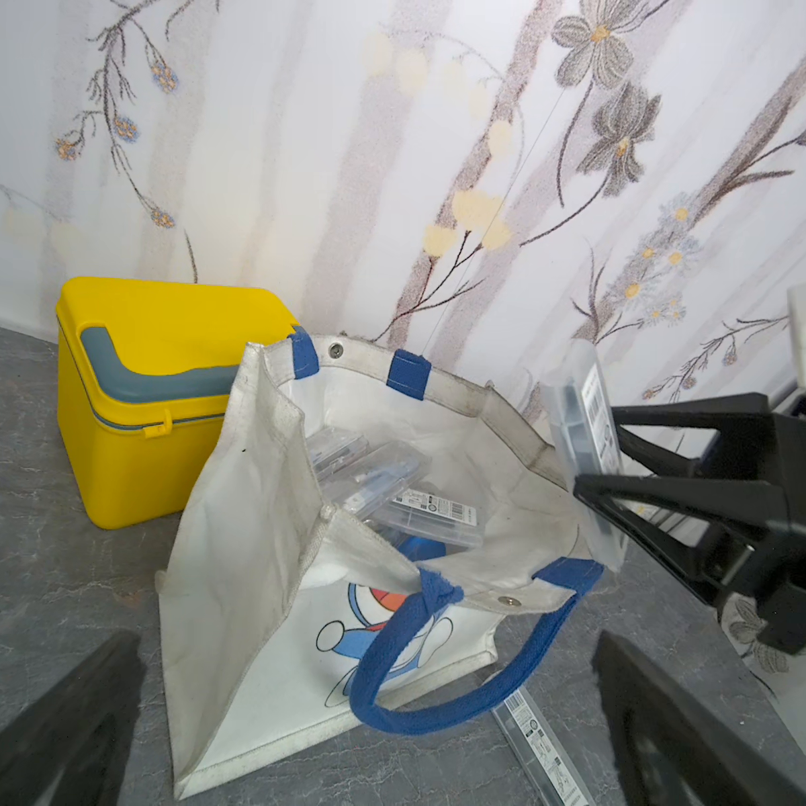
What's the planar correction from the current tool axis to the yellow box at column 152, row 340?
0.169 m to the left and 0.034 m down
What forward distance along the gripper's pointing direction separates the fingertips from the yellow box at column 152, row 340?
0.275 m
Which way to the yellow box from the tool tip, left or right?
Left
